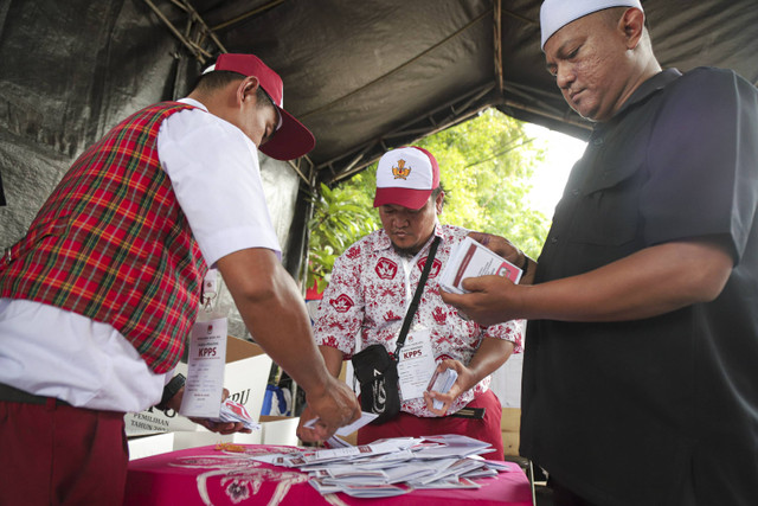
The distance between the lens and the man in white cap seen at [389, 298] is two hundred centimetres.
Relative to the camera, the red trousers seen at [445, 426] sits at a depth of one hundred eighty-eight centimetres.
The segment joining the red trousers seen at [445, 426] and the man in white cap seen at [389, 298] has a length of thirty-nine centimetres.
